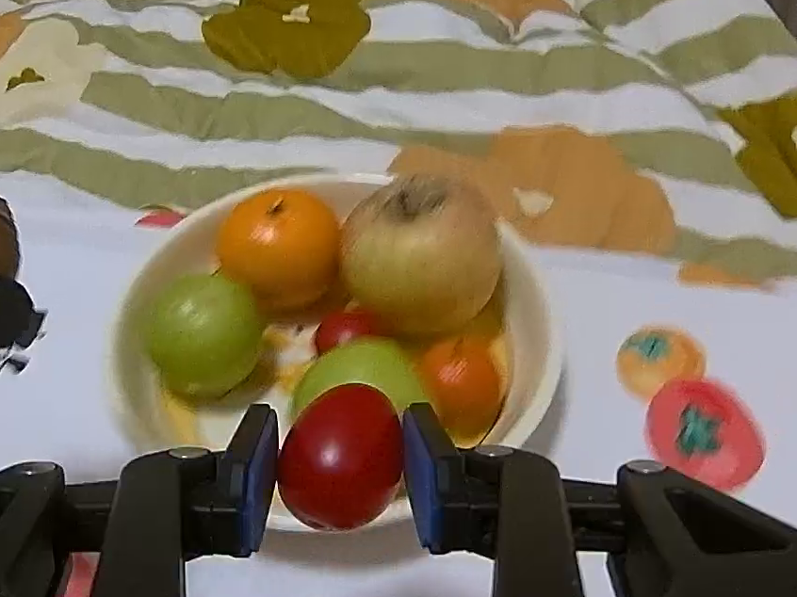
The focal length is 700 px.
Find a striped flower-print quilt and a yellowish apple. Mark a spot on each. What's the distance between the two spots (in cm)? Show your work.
Striped flower-print quilt: at (323, 52), depth ≈ 87.1 cm
Yellowish apple: at (423, 256), depth ≈ 28.3 cm
Gap across the image ≈ 26.3 cm
Depth gap = 87.1 - 28.3 = 58.8 cm
Straight-line distance = sqrt(gap across the image^2 + depth gap^2) = sqrt(26.3^2 + 58.8^2) = 64.4 cm
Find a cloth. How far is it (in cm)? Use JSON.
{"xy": [793, 334], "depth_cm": 30.8}
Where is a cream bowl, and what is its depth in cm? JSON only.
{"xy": [541, 334], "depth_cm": 29.1}
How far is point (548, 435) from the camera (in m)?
0.284
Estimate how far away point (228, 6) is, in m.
1.022
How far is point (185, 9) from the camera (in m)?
0.996
